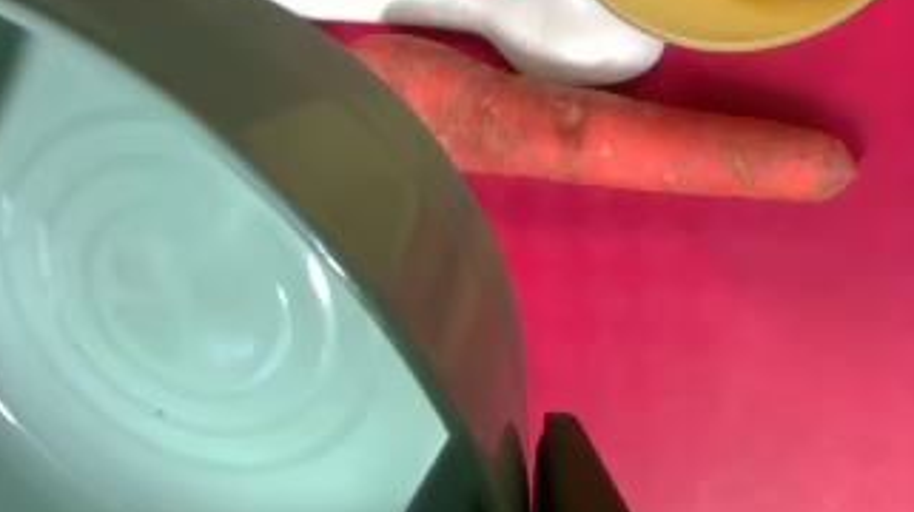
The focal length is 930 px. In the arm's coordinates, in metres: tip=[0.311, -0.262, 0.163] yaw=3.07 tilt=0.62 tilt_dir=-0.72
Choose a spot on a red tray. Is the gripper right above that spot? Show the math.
Red tray: at (878, 379)
Where the gripper would land: (839, 211)
Offset right in the picture ≈ 0.011 m
Offset up in the picture ≈ -0.043 m
Picture right, in the arm's axes = (cos(yaw), sin(yaw)) = (cos(3.07), sin(3.07)) = (-0.997, 0.072)
Picture up, in the arm's axes = (-sin(yaw), cos(yaw)) = (-0.072, -0.997)
Move = offset right · picture right + offset up · picture up = 0.011 · (-0.997, 0.072) + (-0.043) · (-0.072, -0.997) = (-0.008, 0.044) m
Goal = tip + move = (0.311, -0.262) + (-0.008, 0.044) = (0.303, -0.218) m
Distance to move = √((-0.008)² + 0.044²) = 0.045 m
Lined up (within 0.02 m)? 0.045 ≥ 0.02, so no
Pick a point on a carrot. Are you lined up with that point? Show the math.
Carrot: at (516, 126)
Where the gripper would land: (839, 211)
Offset right in the picture ≈ -0.077 m
Offset up in the picture ≈ 0.021 m
Picture right, in the arm's axes = (cos(yaw), sin(yaw)) = (cos(3.07), sin(3.07)) = (-0.997, 0.072)
Picture up, in the arm's axes = (-sin(yaw), cos(yaw)) = (-0.072, -0.997)
Move = offset right · picture right + offset up · picture up = -0.077 · (-0.997, 0.072) + 0.021 · (-0.072, -0.997) = (0.075, -0.026) m
Goal = tip + move = (0.311, -0.262) + (0.075, -0.026) = (0.386, -0.288) m
Distance to move = √(0.075² + (-0.026)²) = 0.079 m
Lined up (within 0.02 m)? 0.079 ≥ 0.02, so no
